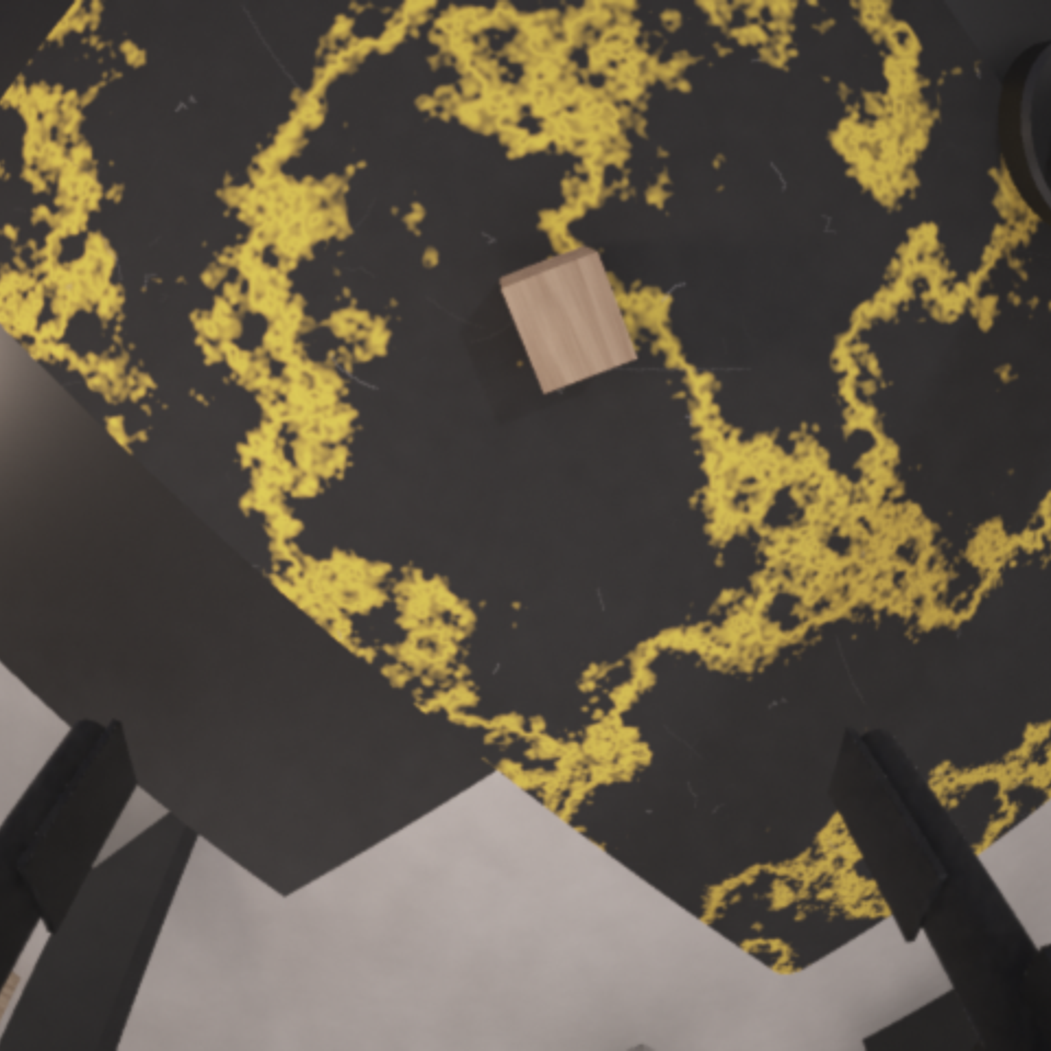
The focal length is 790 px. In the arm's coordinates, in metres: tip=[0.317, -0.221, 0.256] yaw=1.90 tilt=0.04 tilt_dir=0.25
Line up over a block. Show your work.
Block: at (568, 318)
Going straight down, the gripper lands at: (489, 379)
Gap right in the picture ≈ 0.025 m
Gap up in the picture ≈ 0.030 m
Picture right, in the arm's axes = (cos(yaw), sin(yaw)) = (cos(1.90), sin(1.90)) = (-0.323, 0.946)
Picture up, in the arm's axes = (-sin(yaw), cos(yaw)) = (-0.946, -0.323)
Move = gap right * picture right + gap up * picture up = 0.025 * (-0.323, 0.946) + 0.030 * (-0.946, -0.323) = (-0.036, 0.014) m
New position = tip + move = (0.317, -0.221) + (-0.036, 0.014) = (0.281, -0.207) m
Length of the move = sqrt((-0.036)^2 + 0.014^2) = 0.039 m
Already lined up (within 0.02 m)? 0.039 >= 0.02, so no
